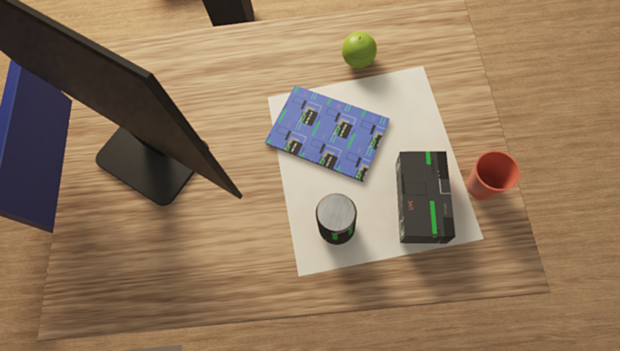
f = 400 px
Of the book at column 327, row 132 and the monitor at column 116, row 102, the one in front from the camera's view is the monitor.
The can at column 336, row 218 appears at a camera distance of 70.4cm.
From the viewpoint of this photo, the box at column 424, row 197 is 75.2cm away.
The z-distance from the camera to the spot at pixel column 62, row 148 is 171.1cm.
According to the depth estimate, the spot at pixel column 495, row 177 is 80.3cm from the camera.
